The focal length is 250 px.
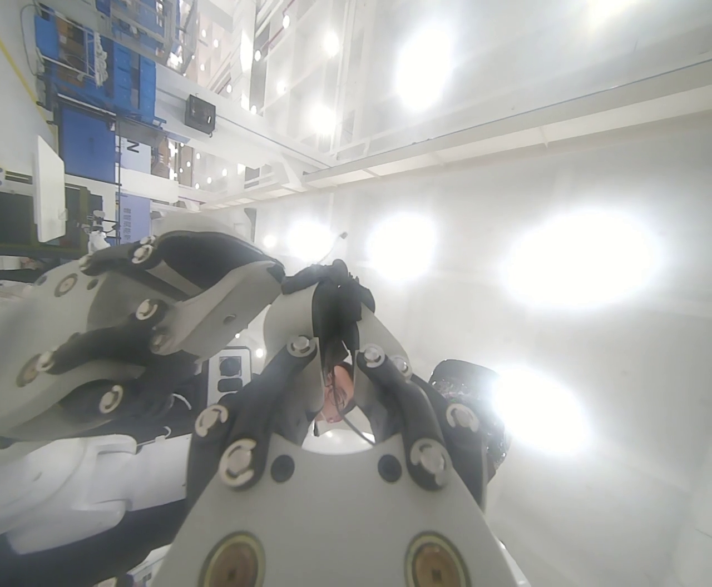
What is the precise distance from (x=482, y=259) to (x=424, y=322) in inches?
37.80

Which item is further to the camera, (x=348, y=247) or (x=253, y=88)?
(x=253, y=88)

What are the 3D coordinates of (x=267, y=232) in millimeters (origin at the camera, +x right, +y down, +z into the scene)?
(-1768, -1409, 5859)

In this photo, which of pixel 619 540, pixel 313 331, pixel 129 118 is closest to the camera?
pixel 313 331

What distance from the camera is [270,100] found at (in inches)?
199.64

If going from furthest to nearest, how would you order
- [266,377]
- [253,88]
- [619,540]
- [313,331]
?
[253,88] > [619,540] > [313,331] > [266,377]

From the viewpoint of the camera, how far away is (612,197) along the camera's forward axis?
1781 millimetres

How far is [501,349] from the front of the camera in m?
2.282

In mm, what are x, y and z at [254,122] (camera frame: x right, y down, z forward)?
(-1197, -2301, 3375)

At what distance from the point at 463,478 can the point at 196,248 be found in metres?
0.161

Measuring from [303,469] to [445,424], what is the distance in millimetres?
44

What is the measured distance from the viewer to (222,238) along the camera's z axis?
0.153 metres

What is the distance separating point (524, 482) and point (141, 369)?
319.2 cm

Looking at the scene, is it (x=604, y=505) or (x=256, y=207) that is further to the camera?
(x=256, y=207)

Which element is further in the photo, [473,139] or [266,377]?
[473,139]

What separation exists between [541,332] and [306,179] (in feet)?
11.120

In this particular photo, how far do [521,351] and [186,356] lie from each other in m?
2.678

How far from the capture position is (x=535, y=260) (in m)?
1.929

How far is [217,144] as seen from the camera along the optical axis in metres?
3.384

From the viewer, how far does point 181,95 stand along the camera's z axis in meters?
3.036

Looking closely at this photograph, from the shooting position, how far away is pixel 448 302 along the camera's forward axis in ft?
8.926

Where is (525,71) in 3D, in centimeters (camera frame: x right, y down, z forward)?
(160.7, -192.8, 217.7)

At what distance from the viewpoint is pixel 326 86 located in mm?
4001
